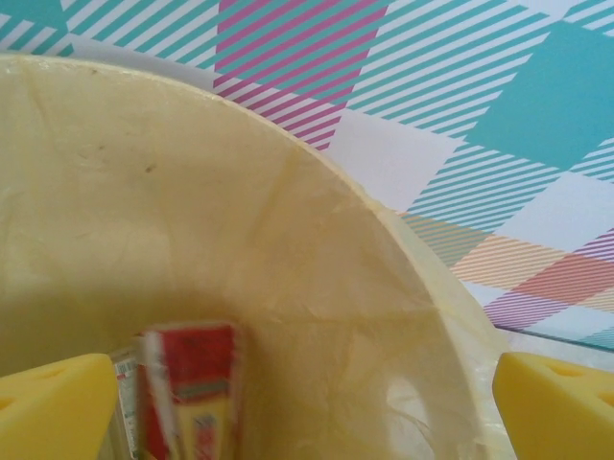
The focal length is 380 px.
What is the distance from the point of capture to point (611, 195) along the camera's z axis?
293 millimetres

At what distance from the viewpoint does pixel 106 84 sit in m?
0.151

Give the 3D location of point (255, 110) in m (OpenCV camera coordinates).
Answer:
(-0.031, -0.083, 0.257)

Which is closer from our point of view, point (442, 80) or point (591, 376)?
point (591, 376)

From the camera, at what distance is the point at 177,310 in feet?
0.857

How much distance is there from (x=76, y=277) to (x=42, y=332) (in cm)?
4.7

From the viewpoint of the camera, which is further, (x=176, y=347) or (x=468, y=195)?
(x=468, y=195)

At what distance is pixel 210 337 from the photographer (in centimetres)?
24.1

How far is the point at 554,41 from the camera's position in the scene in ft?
0.665

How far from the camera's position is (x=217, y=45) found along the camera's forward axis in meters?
0.221

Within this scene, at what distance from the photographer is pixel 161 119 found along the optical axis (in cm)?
16.3

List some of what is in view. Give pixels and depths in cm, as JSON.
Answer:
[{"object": "pale yellow bag", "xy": [193, 192], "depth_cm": 19.5}]

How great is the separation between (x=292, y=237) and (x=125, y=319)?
16.0cm

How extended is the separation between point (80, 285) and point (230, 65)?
0.553 ft

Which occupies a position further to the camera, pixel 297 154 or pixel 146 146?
pixel 146 146

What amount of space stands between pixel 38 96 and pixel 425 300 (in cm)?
16.7

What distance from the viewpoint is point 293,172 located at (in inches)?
6.22

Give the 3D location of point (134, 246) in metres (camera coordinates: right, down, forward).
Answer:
(-0.101, 0.009, 0.227)
